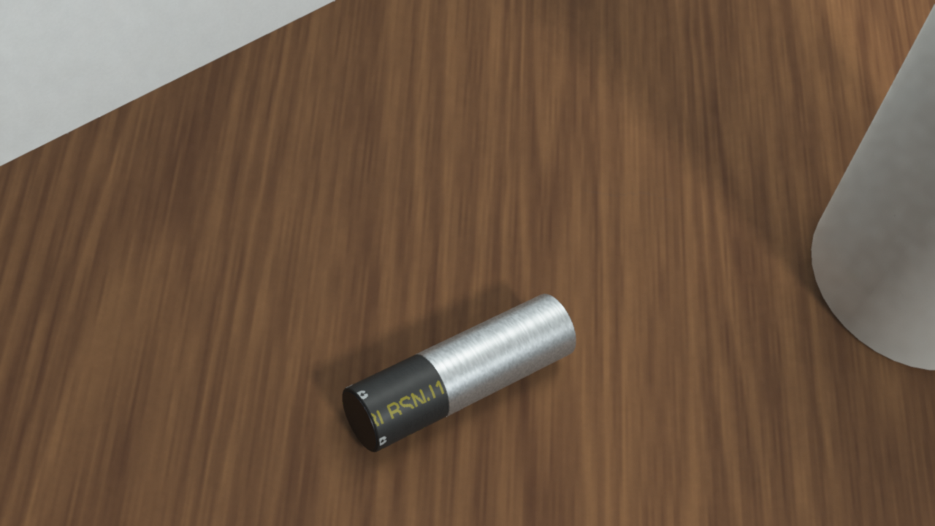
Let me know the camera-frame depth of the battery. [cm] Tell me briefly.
It's 28.9cm away.
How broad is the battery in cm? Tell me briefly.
Just about 1.4cm.
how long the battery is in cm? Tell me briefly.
Roughly 5.1cm.
